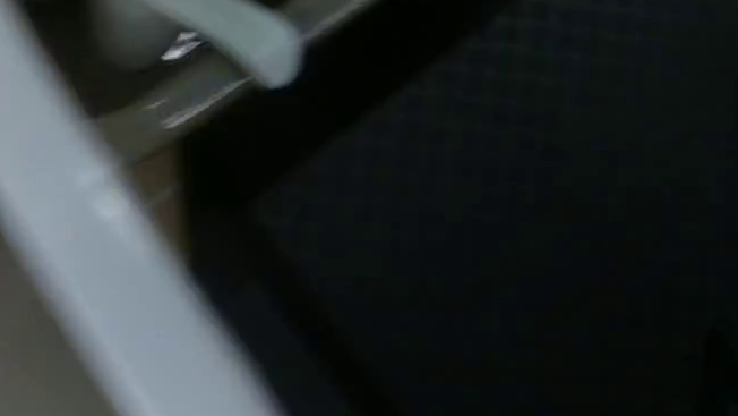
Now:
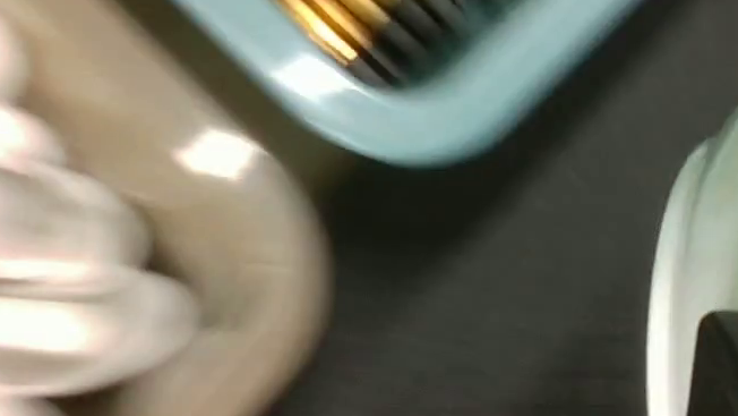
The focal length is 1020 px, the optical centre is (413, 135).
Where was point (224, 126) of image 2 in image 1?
out of view
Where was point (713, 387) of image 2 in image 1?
on the gripper
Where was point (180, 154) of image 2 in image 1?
out of view
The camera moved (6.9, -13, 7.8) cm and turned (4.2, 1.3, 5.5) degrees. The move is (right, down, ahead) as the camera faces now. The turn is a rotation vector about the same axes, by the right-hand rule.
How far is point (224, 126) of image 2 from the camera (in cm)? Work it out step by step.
Match in image 1: out of view, so can't triangulate
Estimated depth ≈ 24.8 cm
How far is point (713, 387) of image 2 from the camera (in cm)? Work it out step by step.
Match in image 1: it moves with the camera, so can't triangulate
Estimated depth ≈ 10.3 cm
